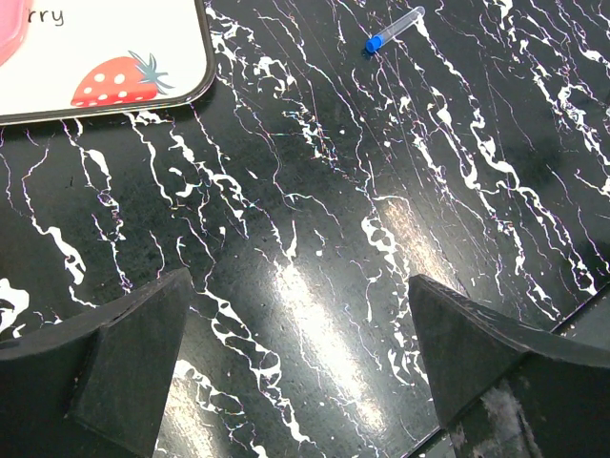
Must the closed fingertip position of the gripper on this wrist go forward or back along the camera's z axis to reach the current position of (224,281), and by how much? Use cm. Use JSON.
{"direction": "forward", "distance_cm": 17.7}

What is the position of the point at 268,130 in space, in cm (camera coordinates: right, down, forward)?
(-3.7, -9.9, 35.9)

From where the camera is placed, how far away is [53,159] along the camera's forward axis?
31.3 cm

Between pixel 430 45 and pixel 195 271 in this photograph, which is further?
pixel 430 45

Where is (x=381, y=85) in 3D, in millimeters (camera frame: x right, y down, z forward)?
(81, -157, 396)

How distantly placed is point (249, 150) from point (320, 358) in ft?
0.66

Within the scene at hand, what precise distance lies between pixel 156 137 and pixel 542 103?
0.44m

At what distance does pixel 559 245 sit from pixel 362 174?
23.9cm

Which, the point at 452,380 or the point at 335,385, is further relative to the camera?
the point at 335,385

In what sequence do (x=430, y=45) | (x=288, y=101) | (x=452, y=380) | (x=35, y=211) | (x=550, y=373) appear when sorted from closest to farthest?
(x=550, y=373), (x=452, y=380), (x=35, y=211), (x=288, y=101), (x=430, y=45)

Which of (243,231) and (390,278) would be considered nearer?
(243,231)

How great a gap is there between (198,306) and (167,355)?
202 millimetres

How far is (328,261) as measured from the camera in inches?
13.74

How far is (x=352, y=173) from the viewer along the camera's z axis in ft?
1.22

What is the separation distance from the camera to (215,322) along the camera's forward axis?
31.8cm

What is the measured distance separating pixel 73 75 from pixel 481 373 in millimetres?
383

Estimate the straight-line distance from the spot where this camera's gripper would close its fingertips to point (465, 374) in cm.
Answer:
7.0

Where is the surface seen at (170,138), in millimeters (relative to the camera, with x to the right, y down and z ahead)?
(-124, -85, 337)

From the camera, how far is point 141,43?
1.124 feet

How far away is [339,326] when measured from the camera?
34.0cm

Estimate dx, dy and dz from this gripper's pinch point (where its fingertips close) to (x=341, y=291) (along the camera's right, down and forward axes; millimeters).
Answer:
(35, 36, 197)

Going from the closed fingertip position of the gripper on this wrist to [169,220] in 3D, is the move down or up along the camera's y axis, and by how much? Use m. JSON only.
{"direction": "up", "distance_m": 0.029}

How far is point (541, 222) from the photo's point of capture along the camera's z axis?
16.10 inches

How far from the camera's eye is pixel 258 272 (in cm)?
33.4

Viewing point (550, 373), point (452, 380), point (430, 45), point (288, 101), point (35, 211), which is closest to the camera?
point (550, 373)

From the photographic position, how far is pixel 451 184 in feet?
1.29

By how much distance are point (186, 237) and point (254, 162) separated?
0.307ft
